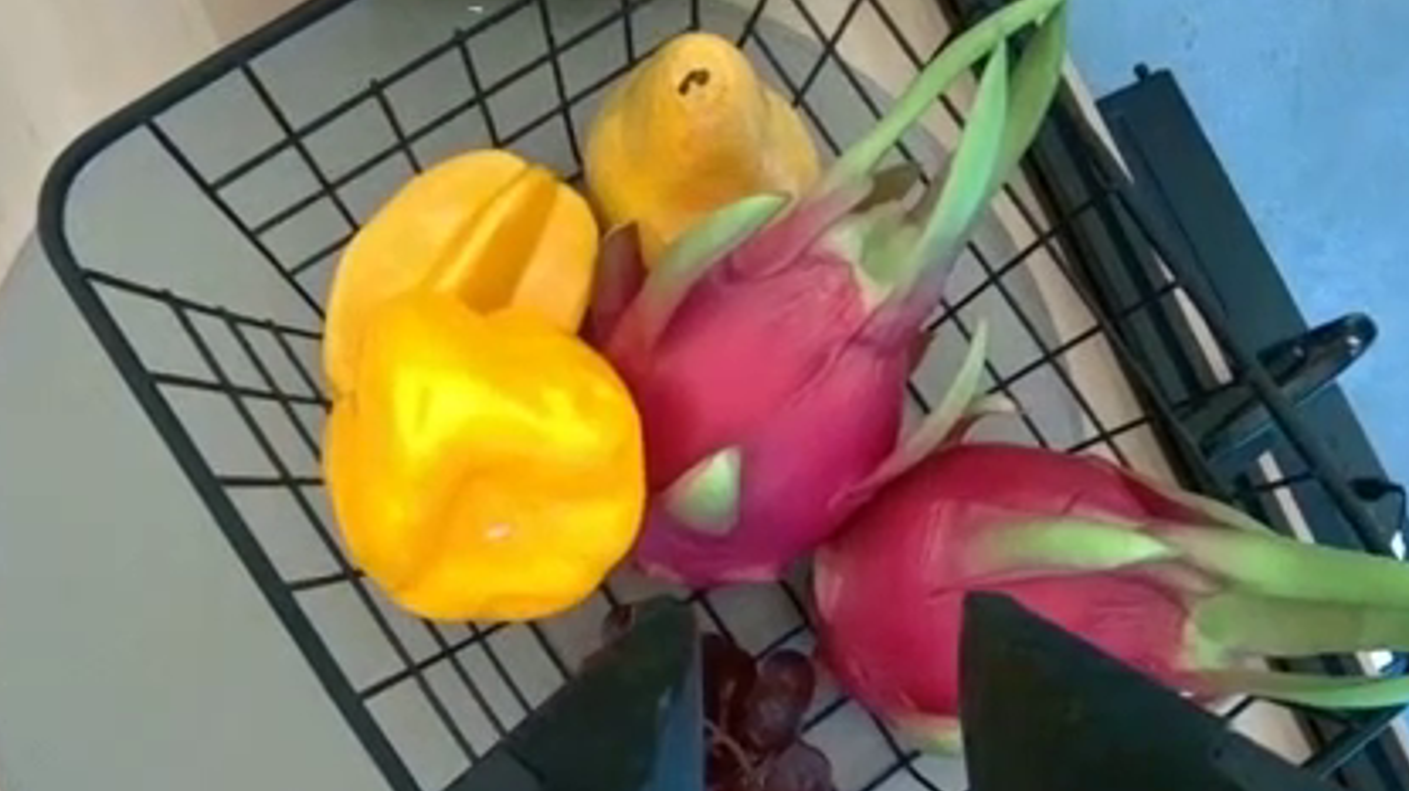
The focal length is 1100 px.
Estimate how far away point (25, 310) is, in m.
0.35
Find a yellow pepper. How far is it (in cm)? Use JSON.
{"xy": [477, 429], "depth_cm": 24.2}
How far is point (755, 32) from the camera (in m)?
0.39
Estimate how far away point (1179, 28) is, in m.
1.22
